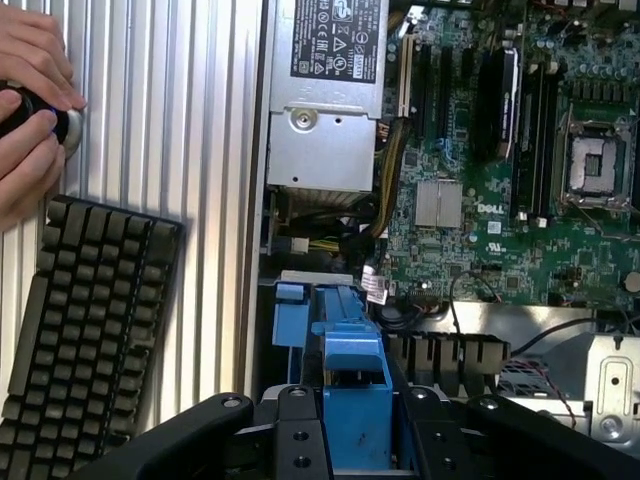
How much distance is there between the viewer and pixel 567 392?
32.5 cm

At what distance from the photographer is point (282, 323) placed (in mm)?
245

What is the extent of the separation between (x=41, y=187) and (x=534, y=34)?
1.622ft

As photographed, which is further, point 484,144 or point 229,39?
point 229,39

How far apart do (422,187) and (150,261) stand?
0.881 feet

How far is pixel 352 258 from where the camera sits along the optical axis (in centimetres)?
34.7

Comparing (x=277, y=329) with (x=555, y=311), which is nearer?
(x=277, y=329)

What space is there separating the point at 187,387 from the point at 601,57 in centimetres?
53.7

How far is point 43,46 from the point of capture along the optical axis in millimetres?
355

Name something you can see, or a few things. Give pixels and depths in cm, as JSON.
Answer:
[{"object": "keyboard", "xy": [81, 320], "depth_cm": 37.0}]

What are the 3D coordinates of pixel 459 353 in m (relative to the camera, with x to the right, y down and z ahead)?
(0.113, 0.088, 0.317)

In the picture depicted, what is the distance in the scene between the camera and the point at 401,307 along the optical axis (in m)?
0.40

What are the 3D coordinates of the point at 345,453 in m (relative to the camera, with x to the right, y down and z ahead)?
(0.008, 0.063, 0.118)

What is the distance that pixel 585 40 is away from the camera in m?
0.39

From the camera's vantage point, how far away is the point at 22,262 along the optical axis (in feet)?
1.29

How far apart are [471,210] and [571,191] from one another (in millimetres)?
102

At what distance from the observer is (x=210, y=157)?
15.77 inches
